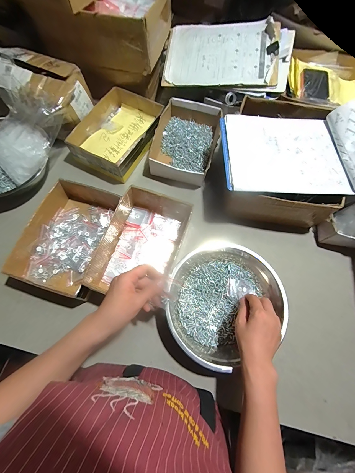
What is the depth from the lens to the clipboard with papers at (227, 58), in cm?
64.3
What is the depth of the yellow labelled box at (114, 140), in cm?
64.0
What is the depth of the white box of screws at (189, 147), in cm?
65.1
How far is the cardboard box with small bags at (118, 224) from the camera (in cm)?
51.4
